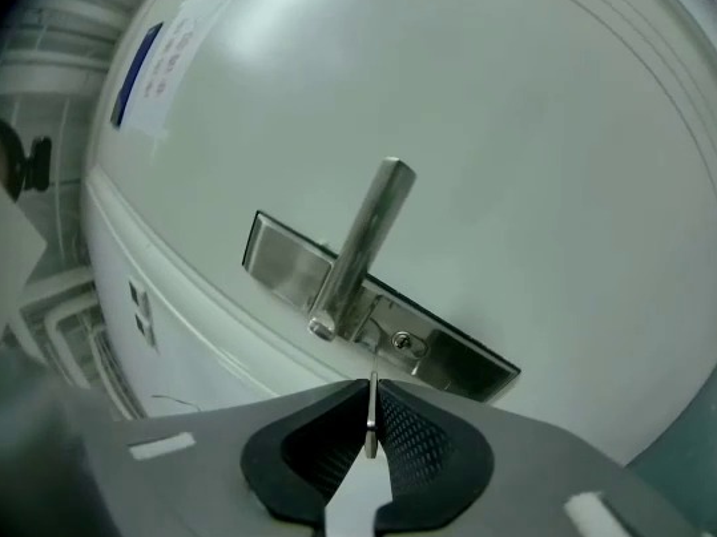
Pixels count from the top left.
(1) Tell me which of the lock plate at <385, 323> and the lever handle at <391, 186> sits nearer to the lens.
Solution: The lever handle.
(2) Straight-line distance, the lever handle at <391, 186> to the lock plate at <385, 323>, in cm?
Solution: 12 cm.
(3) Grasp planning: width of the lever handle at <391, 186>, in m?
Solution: 0.02 m.
